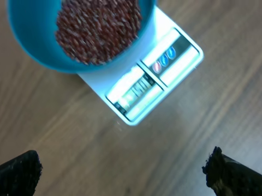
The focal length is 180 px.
| the scale at <162, 73> distance from fingertips | 18 centimetres |
